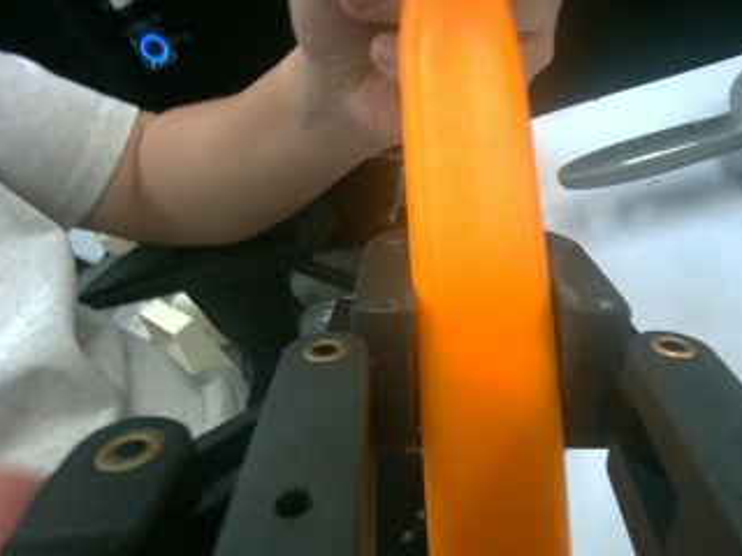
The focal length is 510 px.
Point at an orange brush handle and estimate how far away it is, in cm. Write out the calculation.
Pixel: (485, 353)
Opposite edges: (412, 282), (547, 273)
Size in the image = √((547 - 412)² + (282 - 273)²) = 135 px
True size ≈ 2.2 cm
Distance from the camera = focal length × true size / size in the image = 510 × 2.2 / 135 = 8.3 cm
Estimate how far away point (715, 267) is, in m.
0.251
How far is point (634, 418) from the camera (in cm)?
7.3
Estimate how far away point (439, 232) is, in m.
0.082
